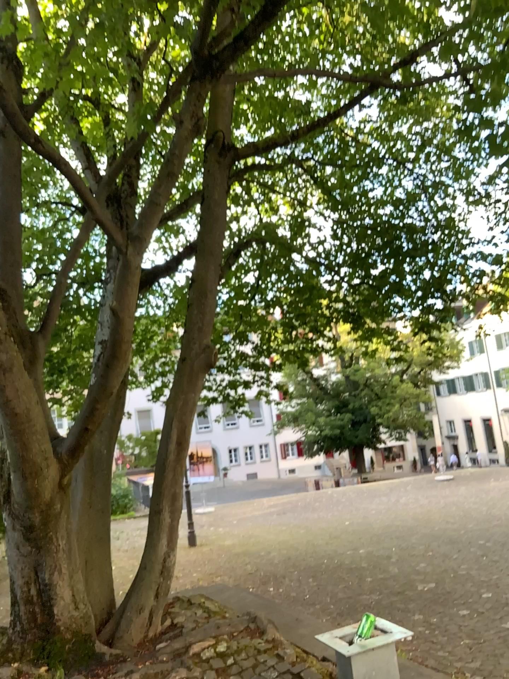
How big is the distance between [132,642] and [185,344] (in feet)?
6.90

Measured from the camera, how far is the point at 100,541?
4.48 m

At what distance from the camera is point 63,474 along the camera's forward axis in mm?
3725

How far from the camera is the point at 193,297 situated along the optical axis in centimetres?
441

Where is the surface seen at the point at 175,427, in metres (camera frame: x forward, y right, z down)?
(4.43, -0.61, 0.74)

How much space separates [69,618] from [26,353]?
1978mm

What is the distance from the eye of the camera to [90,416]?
12.0 ft

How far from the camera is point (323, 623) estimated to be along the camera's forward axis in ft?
14.4

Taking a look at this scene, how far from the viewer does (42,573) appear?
3.77m

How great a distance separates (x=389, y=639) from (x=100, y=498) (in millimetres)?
2566

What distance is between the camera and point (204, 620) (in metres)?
4.16

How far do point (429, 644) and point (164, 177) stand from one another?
3.69 meters

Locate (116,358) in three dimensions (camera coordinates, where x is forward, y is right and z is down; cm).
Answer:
(342, -82, 16)

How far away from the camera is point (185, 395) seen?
172 inches

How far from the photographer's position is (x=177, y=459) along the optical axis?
14.5 ft

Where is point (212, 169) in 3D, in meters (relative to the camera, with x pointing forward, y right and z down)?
(4.53, -0.33, -1.30)
